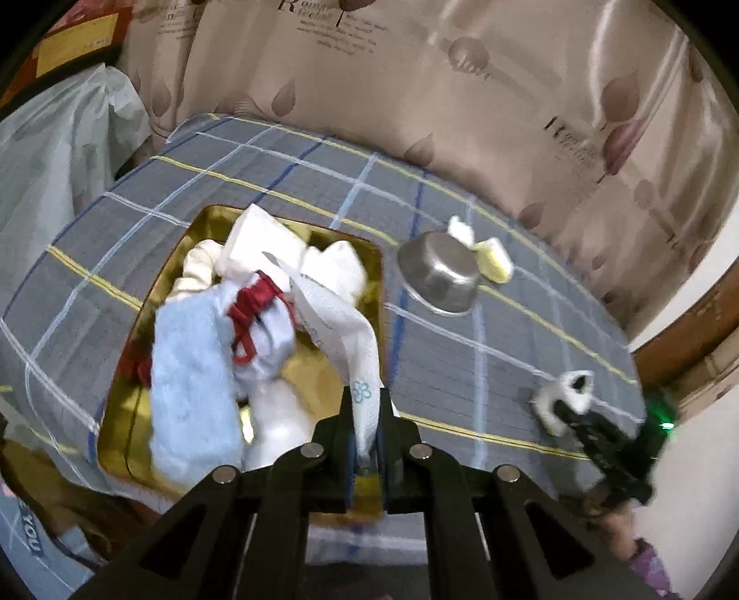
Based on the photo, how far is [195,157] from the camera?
32.6 centimetres

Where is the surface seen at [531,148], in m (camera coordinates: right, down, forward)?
(0.326, -0.332, 0.408)

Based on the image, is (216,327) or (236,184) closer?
(216,327)

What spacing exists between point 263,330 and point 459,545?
0.548ft

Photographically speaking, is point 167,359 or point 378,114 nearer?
point 167,359

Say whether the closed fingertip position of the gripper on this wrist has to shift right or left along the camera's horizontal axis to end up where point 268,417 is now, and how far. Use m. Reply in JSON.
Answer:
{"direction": "left", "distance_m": 0.055}

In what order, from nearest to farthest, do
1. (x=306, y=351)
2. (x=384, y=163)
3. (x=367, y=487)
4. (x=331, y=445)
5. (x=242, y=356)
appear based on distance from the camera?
(x=331, y=445) → (x=367, y=487) → (x=242, y=356) → (x=306, y=351) → (x=384, y=163)

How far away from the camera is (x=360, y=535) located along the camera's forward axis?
16.0cm

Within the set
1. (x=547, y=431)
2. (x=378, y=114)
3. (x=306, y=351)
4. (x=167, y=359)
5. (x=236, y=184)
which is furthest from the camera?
(x=378, y=114)

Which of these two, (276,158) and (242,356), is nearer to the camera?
(242,356)

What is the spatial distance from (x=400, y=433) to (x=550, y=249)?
2.242 ft

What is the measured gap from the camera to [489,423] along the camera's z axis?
0.843 feet

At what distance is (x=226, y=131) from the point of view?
39.0cm

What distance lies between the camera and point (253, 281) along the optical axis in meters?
0.182

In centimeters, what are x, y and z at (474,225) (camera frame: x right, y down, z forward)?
(20.4, -17.3, 48.0)

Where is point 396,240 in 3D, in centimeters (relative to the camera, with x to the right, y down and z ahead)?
(4.3, -10.3, 36.6)

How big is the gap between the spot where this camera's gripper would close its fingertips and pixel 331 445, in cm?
5.4

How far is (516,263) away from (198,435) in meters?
0.537

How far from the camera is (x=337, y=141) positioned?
47.3cm

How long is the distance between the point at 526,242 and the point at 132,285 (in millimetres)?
672

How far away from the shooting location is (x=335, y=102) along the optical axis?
1.347ft

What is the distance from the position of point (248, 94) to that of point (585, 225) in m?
0.802

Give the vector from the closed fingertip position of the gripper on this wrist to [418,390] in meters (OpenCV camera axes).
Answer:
(0.050, 0.031, 0.122)

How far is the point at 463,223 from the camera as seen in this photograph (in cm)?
47.0

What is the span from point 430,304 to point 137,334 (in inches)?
11.35

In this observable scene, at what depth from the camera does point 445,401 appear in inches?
10.04

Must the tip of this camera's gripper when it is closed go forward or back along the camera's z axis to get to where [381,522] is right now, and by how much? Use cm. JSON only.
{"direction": "forward", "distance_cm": 4.0}
